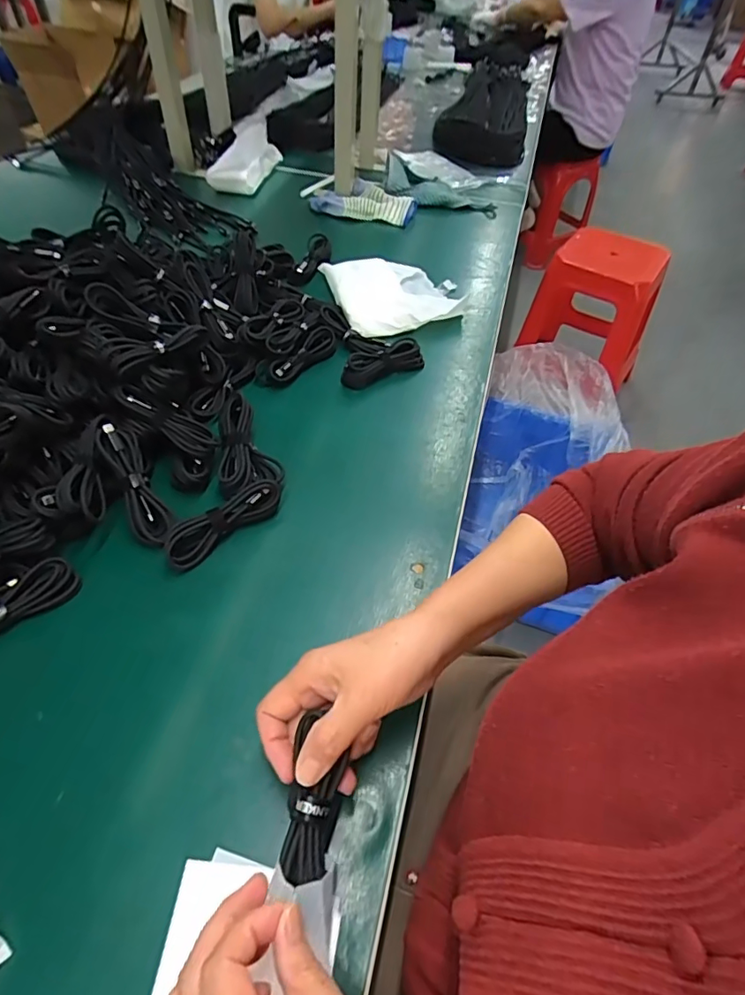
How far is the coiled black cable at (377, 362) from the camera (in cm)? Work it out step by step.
Endpoints: (345, 362), (424, 362)
Real size ≈ 9.8 cm
Size in pixels = 424 - 345 = 79 px
Focal length ≈ 510 px
Depth = focal length * real size / size in pixels = 510 * 9.8 / 79 = 63.3 cm
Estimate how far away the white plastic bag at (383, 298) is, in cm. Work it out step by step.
Endpoints: (334, 301), (456, 285)
Real size ≈ 17.9 cm
Size in pixels = sqrt((456 - 334)^2 + (301 - 285)^2) = 123 px
Depth = focal length * real size / size in pixels = 510 * 17.9 / 123 = 74.2 cm
